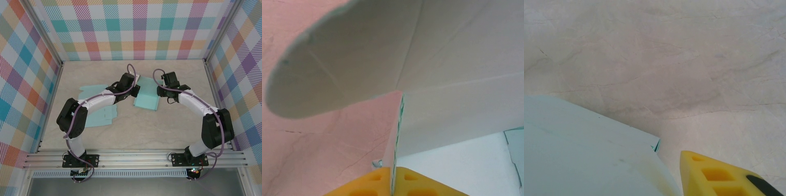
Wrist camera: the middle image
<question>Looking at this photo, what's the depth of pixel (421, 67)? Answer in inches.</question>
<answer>~3.6 inches.</answer>
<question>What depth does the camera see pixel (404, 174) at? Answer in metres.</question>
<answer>~0.082 metres.</answer>
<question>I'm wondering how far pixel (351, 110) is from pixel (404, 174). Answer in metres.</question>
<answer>~0.167 metres.</answer>
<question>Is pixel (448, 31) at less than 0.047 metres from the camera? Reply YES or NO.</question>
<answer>NO.</answer>
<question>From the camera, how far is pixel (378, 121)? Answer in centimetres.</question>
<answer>~23.7 centimetres.</answer>
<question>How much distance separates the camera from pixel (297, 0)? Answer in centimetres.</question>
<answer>~30.7 centimetres.</answer>
